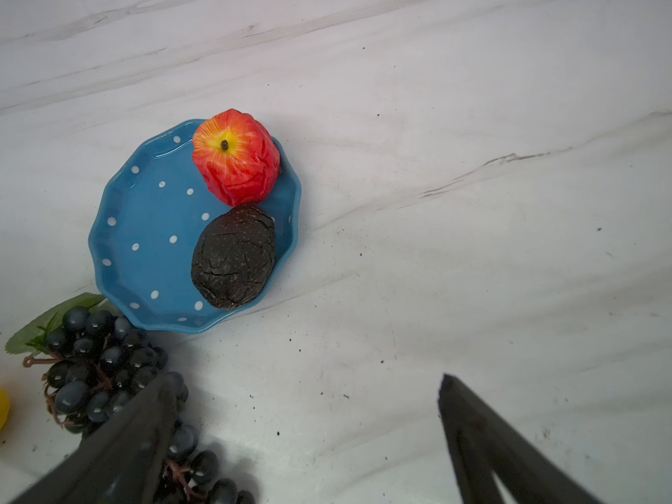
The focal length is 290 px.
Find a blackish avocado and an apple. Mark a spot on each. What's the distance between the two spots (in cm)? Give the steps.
Blackish avocado: pixel (232, 264), depth ≈ 19.9 cm
Apple: pixel (235, 152), depth ≈ 21.8 cm
Gap across the image ≈ 7.6 cm
Depth gap = 21.8 − 19.9 = 1.9 cm
Total distance = √(gap across the image² + depth gap²) = √(7.6² + 1.9²) = 7.8 cm
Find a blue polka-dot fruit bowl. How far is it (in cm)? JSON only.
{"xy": [160, 206], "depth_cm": 28.6}
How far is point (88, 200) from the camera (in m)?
0.31
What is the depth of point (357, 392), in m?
0.22
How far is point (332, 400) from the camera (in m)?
0.22
